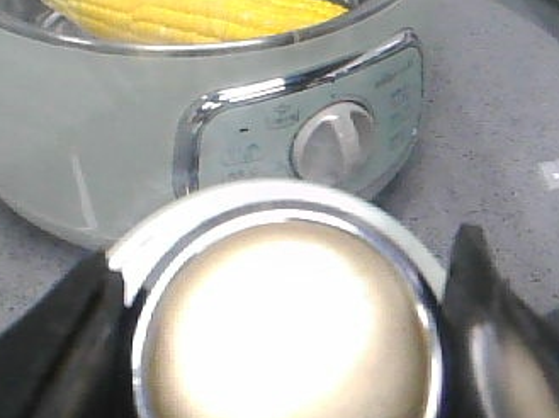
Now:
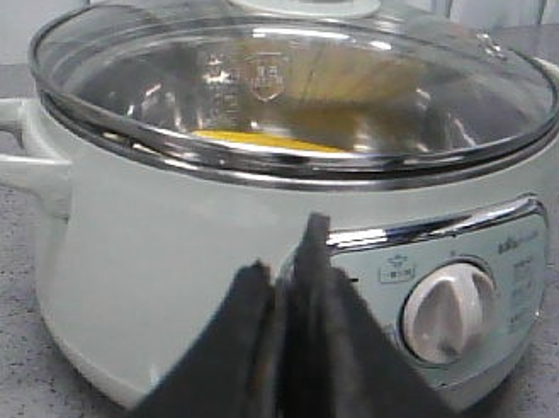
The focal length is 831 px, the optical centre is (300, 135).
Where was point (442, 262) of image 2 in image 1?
[323, 105]
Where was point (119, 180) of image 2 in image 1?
[15, 55]
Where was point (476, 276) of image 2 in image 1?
[355, 112]
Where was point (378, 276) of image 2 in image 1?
[265, 123]
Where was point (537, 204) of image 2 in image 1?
[412, 37]
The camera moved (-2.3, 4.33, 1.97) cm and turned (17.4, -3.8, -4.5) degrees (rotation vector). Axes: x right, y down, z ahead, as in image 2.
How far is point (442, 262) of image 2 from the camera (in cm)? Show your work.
Match in image 1: (323, 105)
Lens distortion: small
Without the rotation = (323, 105) rotated by (-17.4, 3.8, 4.5) degrees = (373, 367)
Shift in y = 367 - 262 = 105 px
Pixels from centre = 367 - 135 = 232 px
Depth = (focal length * move down - pixels from centre * move ahead) / shift = (831 * 4.33 - 232 * 1.97) / 105 = (3598.23 - 457.04) / 105 = 3141.19 / 105 = 29.9 cm
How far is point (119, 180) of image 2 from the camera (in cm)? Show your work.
Match in image 1: (15, 55)
Lens distortion: small
Without the rotation = (15, 55) rotated by (-17.4, 3.8, 4.5) degrees = (69, 289)
Shift in y = 289 - 180 = 109 px
Pixels from centre = 289 - 135 = 154 px
Depth = (focal length * move down - pixels from centre * move ahead) / shift = (831 * 4.33 - 154 * 1.97) / 109 = (3598.23 - 303.38) / 109 = 3294.85 / 109 = 30.2 cm
